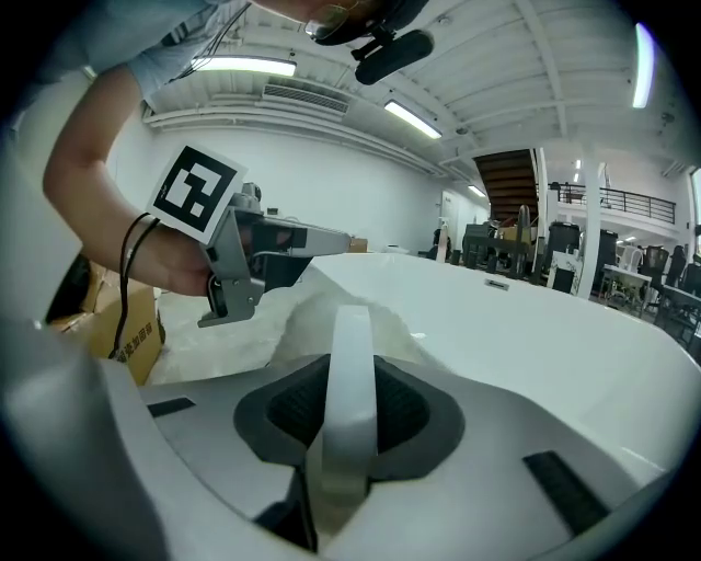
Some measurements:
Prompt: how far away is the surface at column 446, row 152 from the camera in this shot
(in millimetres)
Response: 3009mm

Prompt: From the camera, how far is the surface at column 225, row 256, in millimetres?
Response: 117mm

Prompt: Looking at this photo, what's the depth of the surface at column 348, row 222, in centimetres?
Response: 324.8cm

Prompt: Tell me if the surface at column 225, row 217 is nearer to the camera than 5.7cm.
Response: nope

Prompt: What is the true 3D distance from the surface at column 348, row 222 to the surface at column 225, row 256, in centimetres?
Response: 329.2cm

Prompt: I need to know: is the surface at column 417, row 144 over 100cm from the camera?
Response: yep

